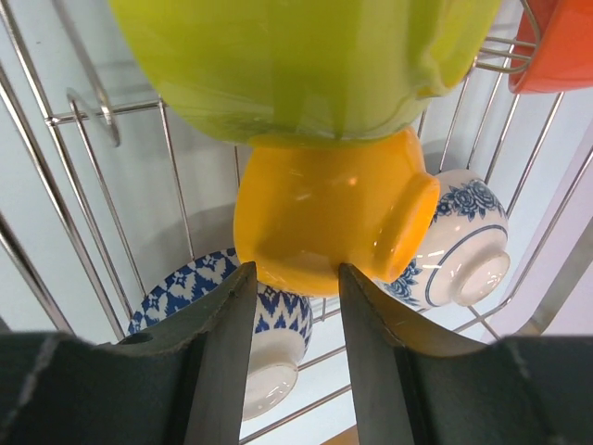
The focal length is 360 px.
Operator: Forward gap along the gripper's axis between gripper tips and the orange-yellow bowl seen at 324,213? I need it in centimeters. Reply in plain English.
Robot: Along the tool axis, the orange-yellow bowl seen at 324,213 sits beyond the tool tip by 1.3 centimeters.
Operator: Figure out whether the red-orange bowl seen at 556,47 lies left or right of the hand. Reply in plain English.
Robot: To grasp the red-orange bowl seen at 556,47, the jaws have to slide right.
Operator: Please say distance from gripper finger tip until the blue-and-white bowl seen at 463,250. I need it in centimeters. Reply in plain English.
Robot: The gap from the gripper tips to the blue-and-white bowl seen at 463,250 is around 15.2 centimeters.
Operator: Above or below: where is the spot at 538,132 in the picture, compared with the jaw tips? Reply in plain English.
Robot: In the picture, the spot at 538,132 is above the jaw tips.
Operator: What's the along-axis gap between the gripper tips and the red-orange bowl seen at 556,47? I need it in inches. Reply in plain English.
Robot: The red-orange bowl seen at 556,47 lies ahead of the gripper tips, along the gripper axis, by 2.2 inches.
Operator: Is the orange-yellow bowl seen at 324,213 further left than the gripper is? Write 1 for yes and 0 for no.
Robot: 0
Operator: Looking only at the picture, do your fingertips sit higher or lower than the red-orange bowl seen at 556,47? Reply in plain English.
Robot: In the picture, the fingertips appear lower than the red-orange bowl seen at 556,47.
